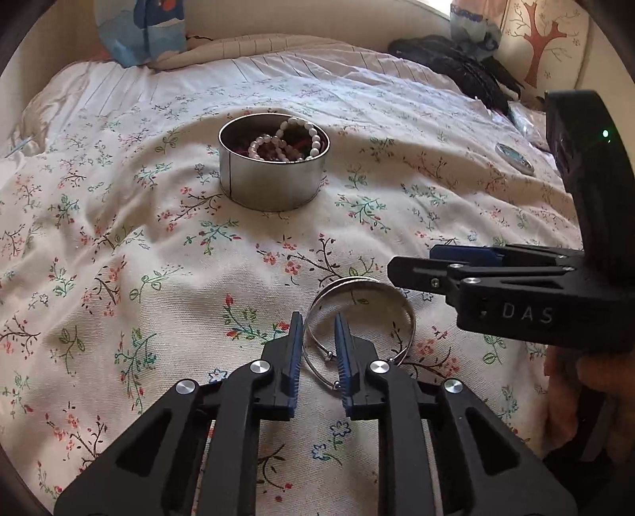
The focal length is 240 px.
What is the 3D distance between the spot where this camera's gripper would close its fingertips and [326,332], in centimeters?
1.2

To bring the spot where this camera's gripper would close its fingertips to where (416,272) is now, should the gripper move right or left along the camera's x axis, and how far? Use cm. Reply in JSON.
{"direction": "right", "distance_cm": 5.6}

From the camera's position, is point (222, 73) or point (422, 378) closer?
point (422, 378)

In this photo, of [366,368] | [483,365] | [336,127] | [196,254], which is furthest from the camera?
[336,127]

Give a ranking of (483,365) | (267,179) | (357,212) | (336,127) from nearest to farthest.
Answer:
(483,365), (267,179), (357,212), (336,127)

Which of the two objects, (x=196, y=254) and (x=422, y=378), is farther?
(x=196, y=254)

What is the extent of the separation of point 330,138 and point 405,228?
0.435 feet

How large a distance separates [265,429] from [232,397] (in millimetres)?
46

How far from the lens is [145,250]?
0.155 metres

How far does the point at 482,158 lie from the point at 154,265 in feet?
1.308

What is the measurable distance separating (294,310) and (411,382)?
88 mm

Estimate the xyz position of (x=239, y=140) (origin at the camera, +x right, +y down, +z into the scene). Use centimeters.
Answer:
(-7.4, -11.5, 21.1)

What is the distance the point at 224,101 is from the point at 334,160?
264 mm

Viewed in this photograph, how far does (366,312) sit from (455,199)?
17.6 centimetres

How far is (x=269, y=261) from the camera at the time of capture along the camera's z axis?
0.158m

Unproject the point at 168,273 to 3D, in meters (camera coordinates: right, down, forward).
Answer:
(-0.095, 0.010, 0.138)

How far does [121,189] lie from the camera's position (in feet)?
0.625

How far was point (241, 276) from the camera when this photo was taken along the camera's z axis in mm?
142

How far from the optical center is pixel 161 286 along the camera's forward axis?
0.392ft

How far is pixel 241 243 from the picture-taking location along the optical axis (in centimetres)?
15.8

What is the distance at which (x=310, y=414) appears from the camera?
0.100 m

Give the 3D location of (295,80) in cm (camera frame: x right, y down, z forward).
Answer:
(-4.4, -39.2, 43.2)

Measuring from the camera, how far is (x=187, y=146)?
226 millimetres

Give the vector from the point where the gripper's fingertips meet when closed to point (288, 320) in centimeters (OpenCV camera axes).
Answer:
(-1.5, 0.2, 1.0)

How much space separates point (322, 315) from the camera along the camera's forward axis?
0.143 metres

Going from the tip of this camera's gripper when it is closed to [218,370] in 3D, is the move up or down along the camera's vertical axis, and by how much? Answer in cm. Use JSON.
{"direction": "down", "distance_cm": 2.1}

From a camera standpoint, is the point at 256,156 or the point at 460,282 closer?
the point at 460,282
